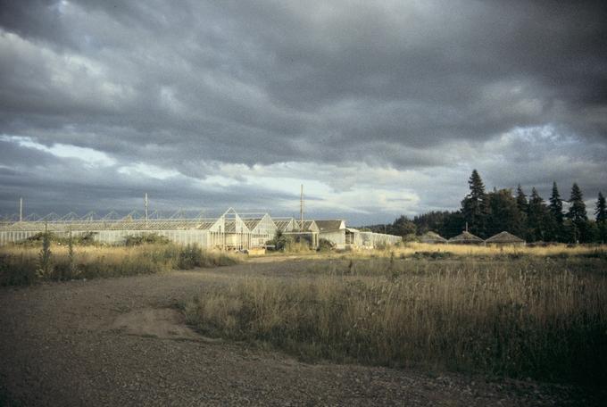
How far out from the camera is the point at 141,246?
76.9 feet

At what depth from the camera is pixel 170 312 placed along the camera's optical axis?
976 cm

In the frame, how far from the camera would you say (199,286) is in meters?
13.8

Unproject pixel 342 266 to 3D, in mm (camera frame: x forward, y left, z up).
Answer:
(21781, -1996, -3236)

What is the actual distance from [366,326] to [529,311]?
2.91 m

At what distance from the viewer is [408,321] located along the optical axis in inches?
301

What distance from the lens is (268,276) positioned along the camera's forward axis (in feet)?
57.6

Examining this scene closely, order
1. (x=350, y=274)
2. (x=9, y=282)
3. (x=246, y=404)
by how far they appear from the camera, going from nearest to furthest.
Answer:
(x=246, y=404), (x=9, y=282), (x=350, y=274)

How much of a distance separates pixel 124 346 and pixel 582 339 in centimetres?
712

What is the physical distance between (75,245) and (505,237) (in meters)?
50.3

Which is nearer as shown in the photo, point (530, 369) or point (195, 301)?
point (530, 369)

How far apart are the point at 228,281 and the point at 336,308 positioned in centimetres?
668

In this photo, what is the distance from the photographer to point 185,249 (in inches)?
934

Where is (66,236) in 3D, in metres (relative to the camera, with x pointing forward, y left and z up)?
(39.09, 21.87, -3.01)

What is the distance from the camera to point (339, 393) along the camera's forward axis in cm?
474

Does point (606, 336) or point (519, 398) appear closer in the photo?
point (519, 398)

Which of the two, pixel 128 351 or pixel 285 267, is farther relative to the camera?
pixel 285 267

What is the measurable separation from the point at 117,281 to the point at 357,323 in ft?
34.2

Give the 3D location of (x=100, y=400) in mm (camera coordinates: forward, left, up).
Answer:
(4410, 2114, -2049)

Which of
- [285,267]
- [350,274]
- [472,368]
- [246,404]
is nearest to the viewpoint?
[246,404]

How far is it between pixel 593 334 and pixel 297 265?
713 inches

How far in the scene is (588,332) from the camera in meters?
6.78

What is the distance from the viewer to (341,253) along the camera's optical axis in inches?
1481
